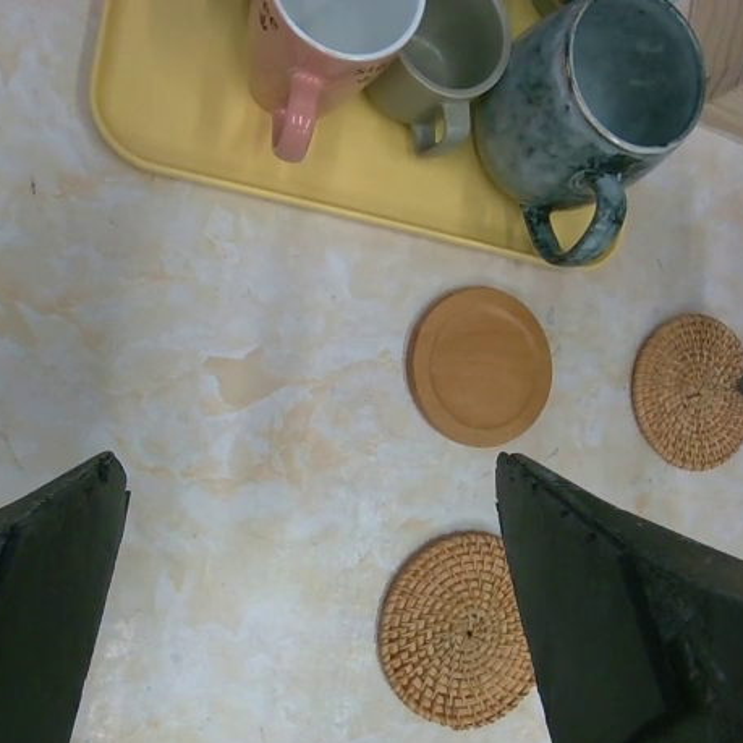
Tell me the along-axis distance from the gripper's tips to the pink cup. [cm]
Answer:
17.8 cm
In which lateral direction, left or right, does the woven coaster near (452, 640) sit relative to the gripper?
Answer:
right
What is the fingertip distance to the tan coaster near (481, 352)? [cm]
Answer:
23.2 cm
From the fingertips, how far forward (along the gripper axis) is the woven coaster near (452, 640)? [cm]
Answer:
3.7 cm
Where is the pink cup left-right relative to the gripper fingers, and how far? [cm]
Answer:
right by 0.2 cm
